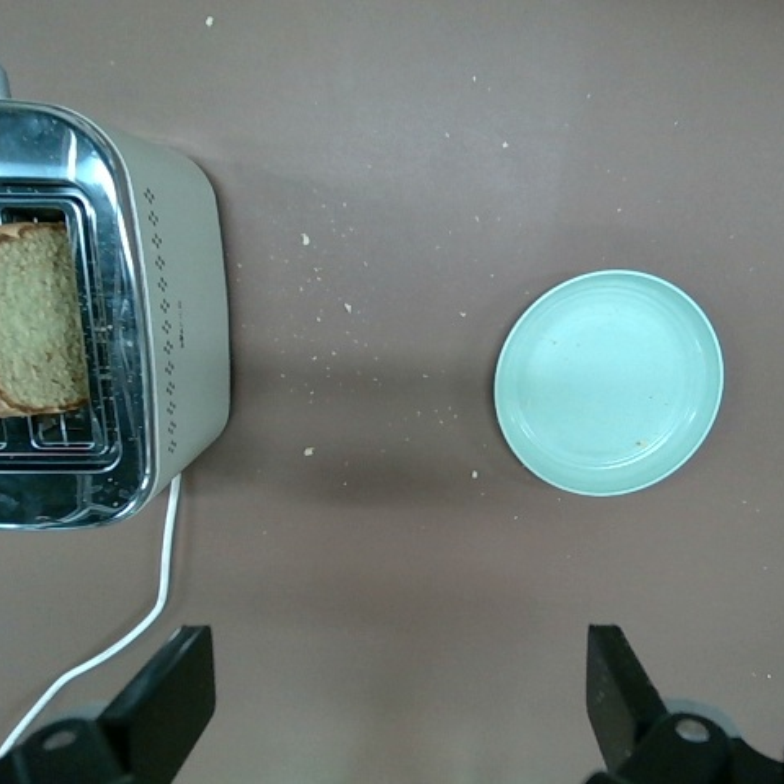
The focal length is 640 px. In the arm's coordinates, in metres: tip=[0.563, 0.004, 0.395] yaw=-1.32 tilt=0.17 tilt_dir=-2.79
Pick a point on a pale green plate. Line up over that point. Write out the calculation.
Pale green plate: pixel (610, 368)
Going straight down, the gripper lands at: (422, 351)
Offset right in the image: about 0.164 m
Offset up in the image: about -0.018 m
Image right, in the arm's axes = (cos(yaw), sin(yaw)) = (cos(-1.32), sin(-1.32)) = (0.248, -0.969)
Image up, in the arm's axes = (-sin(yaw), cos(yaw)) = (0.969, 0.248)
Move = offset right * image right + offset up * image up = 0.164 * (0.248, -0.969) + (-0.018) * (0.969, 0.248) = (0.023, -0.163) m
Target = tip + move = (0.563, 0.004) + (0.023, -0.163) = (0.586, -0.159) m
Length of the move = sqrt(0.023^2 + (-0.163)^2) = 0.165 m
Lined up to begin with (within 0.02 m)? 0.165 >= 0.02, so no
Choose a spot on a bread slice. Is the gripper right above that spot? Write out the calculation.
Bread slice: pixel (7, 286)
Going straight down, the gripper lands at: (422, 351)
Offset right in the image: about -0.216 m
Offset up in the image: about 0.078 m
Image right, in the arm's axes = (cos(yaw), sin(yaw)) = (cos(-1.32), sin(-1.32)) = (0.248, -0.969)
Image up, in the arm's axes = (-sin(yaw), cos(yaw)) = (0.969, 0.248)
Move = offset right * image right + offset up * image up = -0.216 * (0.248, -0.969) + 0.078 * (0.969, 0.248) = (0.022, 0.229) m
Target = tip + move = (0.563, 0.004) + (0.022, 0.229) = (0.585, 0.233) m
Length of the move = sqrt(0.022^2 + 0.229^2) = 0.230 m
Lined up (within 0.02 m)? 0.230 >= 0.02, so no
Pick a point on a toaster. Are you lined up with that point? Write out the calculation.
Toaster: pixel (0, 159)
Going straight down, the gripper lands at: (422, 351)
Offset right in the image: about -0.222 m
Offset up in the image: about 0.145 m
Image right, in the arm's axes = (cos(yaw), sin(yaw)) = (cos(-1.32), sin(-1.32)) = (0.248, -0.969)
Image up, in the arm's axes = (-sin(yaw), cos(yaw)) = (0.969, 0.248)
Move = offset right * image right + offset up * image up = -0.222 * (0.248, -0.969) + 0.145 * (0.969, 0.248) = (0.085, 0.251) m
Target = tip + move = (0.563, 0.004) + (0.085, 0.251) = (0.648, 0.255) m
Length of the move = sqrt(0.085^2 + 0.251^2) = 0.265 m
Lined up (within 0.02 m)? 0.265 >= 0.02, so no
